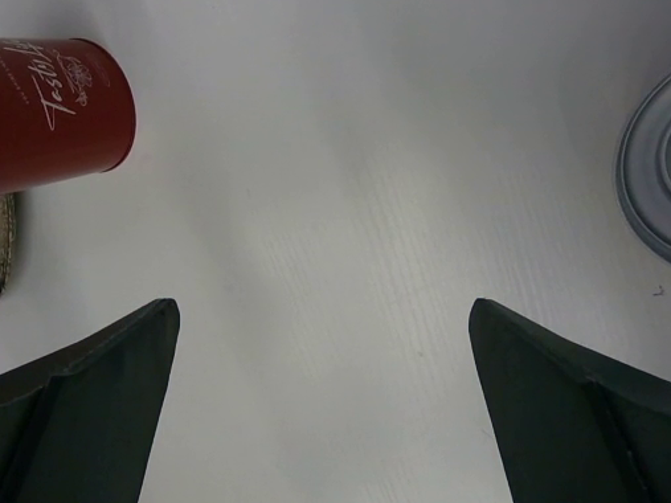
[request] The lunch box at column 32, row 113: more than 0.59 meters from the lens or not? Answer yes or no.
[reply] No.
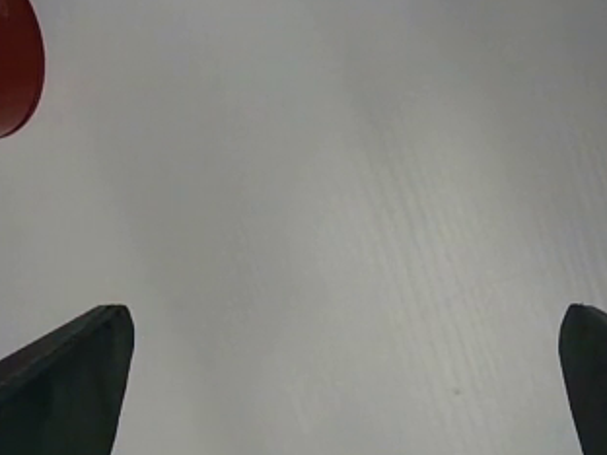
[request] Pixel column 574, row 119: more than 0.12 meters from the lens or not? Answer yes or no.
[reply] Yes.
